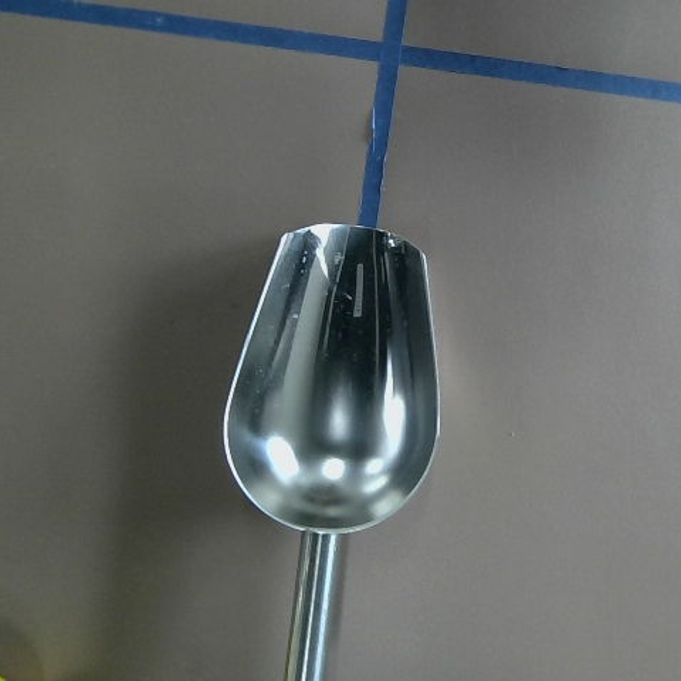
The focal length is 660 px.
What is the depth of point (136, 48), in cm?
33.6
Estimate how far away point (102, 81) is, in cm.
33.6
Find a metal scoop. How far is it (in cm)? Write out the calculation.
Pixel: (331, 407)
Endpoints: (224, 426), (421, 478)
Apparent size = √((421 - 224)² + (478 - 426)²) = 204 px
Actual size ≈ 9.4 cm
Distance from the camera = focal length · actual size / apparent size = 660 · 9.4 / 204 = 30.4 cm
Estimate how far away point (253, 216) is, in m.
0.340
